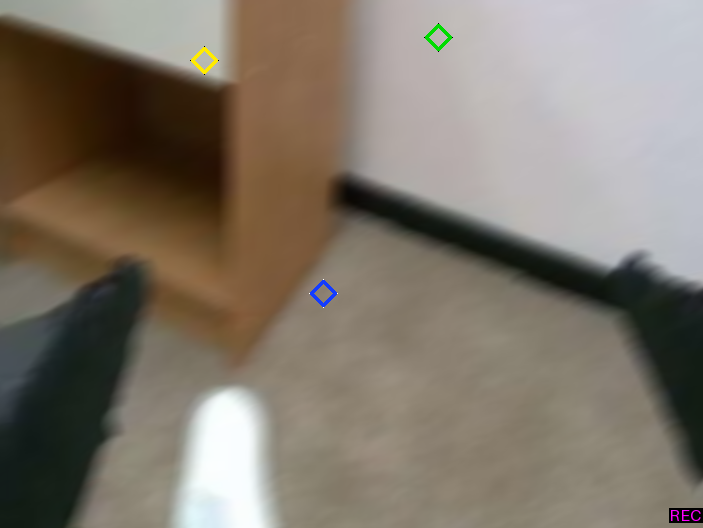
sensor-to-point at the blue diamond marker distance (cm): 86.1
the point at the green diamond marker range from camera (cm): 89.2
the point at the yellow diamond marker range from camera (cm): 59.4
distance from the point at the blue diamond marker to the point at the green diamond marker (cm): 34.1
